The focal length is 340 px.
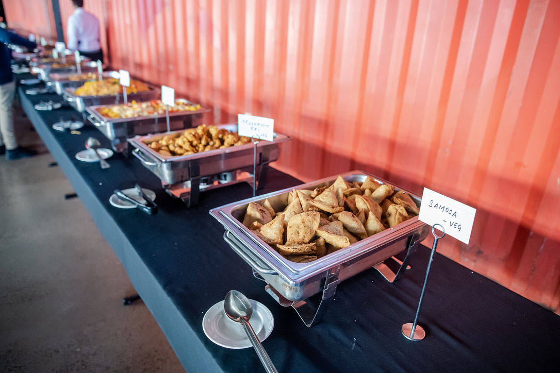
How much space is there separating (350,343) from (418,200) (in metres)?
0.52

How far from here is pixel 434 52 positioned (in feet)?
4.23

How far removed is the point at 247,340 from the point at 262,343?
0.04 m

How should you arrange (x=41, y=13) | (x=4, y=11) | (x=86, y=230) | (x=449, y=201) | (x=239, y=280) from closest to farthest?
(x=449, y=201) → (x=239, y=280) → (x=86, y=230) → (x=41, y=13) → (x=4, y=11)

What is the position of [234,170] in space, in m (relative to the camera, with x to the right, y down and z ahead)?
(-0.20, -0.07, 1.50)

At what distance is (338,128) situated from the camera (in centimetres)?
174

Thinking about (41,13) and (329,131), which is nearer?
(329,131)

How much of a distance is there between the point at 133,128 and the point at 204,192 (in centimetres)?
69

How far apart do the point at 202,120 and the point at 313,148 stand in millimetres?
1308

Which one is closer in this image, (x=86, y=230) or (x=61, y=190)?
(x=86, y=230)

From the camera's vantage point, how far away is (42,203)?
2.66 m

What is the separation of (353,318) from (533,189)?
31.6 inches

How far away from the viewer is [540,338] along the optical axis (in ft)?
2.73

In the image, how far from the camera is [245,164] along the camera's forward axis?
4.95 feet

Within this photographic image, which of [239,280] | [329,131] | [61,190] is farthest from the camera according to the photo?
[61,190]

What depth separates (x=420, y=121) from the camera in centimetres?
139

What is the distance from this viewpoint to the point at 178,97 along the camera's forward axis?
10.4 feet

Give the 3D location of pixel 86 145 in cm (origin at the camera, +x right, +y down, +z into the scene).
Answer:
(-103, -22, 183)

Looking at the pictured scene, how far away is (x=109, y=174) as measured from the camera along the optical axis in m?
1.66

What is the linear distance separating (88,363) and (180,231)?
0.74m

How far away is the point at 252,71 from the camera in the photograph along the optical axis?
219cm

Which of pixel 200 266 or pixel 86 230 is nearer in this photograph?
pixel 200 266

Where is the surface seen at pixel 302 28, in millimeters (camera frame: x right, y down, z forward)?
(118, -818, 1771)
